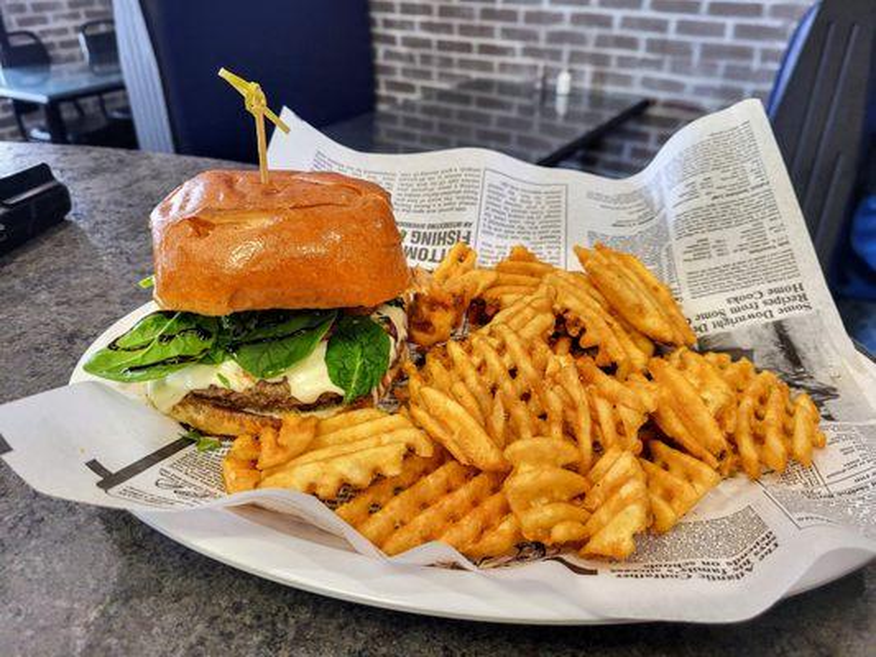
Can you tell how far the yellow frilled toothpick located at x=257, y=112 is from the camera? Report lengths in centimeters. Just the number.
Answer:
41.3
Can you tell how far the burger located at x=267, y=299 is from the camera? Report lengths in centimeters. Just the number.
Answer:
41.7
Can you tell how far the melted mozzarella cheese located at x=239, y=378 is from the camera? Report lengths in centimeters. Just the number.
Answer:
42.1
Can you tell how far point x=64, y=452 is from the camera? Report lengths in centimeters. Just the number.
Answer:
36.4
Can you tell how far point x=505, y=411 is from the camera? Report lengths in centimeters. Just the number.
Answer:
38.9
